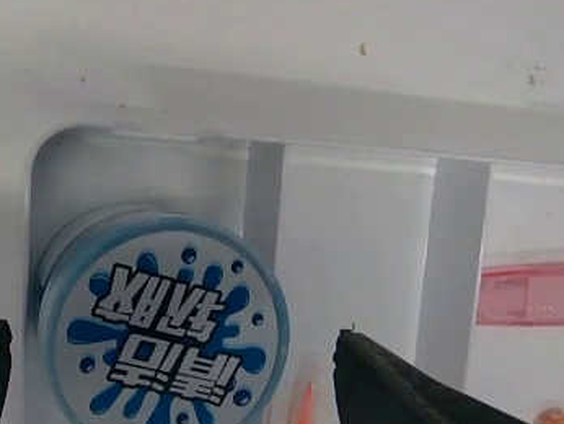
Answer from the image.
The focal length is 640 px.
measured depth of the spot at pixel x=72, y=379: 14.6 centimeters.
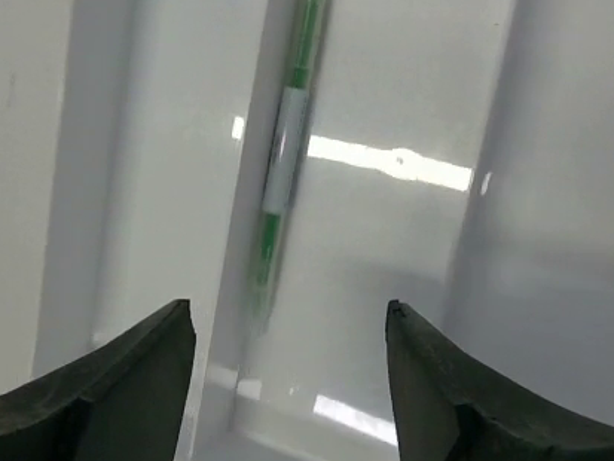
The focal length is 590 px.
measured depth of the spot at pixel x=510, y=58: 19.5 centimeters.
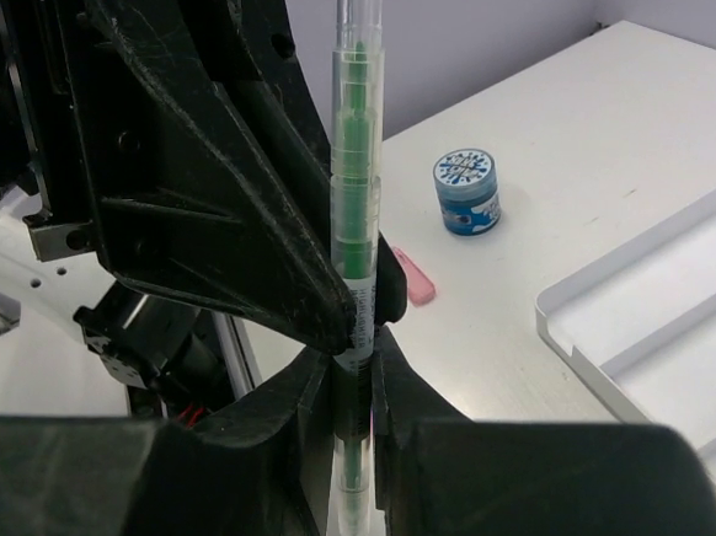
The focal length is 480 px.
measured depth of the spot at pixel x=471, y=182: 47.8 centimeters.
